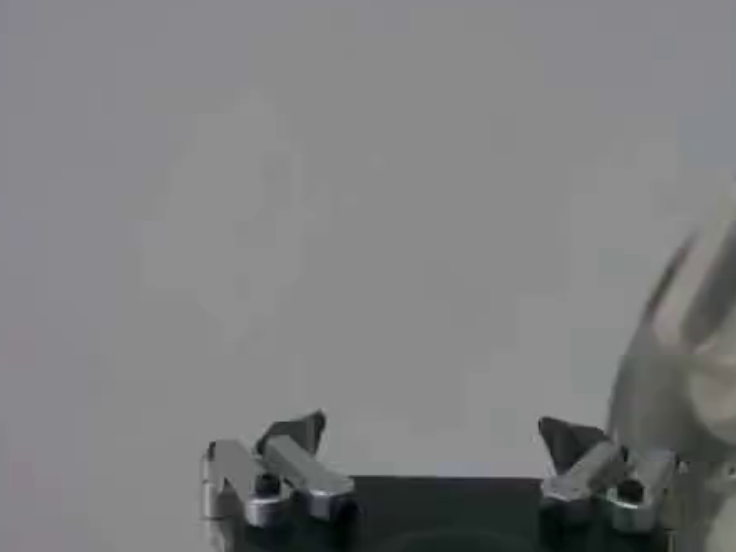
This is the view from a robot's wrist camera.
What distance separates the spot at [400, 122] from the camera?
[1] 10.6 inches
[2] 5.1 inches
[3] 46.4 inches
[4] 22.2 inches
4
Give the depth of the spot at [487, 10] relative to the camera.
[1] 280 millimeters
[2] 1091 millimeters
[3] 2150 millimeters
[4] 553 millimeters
4
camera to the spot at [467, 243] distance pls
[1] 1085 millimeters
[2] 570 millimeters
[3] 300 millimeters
2
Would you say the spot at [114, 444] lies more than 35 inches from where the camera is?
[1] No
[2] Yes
1
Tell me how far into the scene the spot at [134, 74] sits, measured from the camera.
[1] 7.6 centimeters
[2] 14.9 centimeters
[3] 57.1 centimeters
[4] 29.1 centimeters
3
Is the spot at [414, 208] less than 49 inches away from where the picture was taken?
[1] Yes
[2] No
1
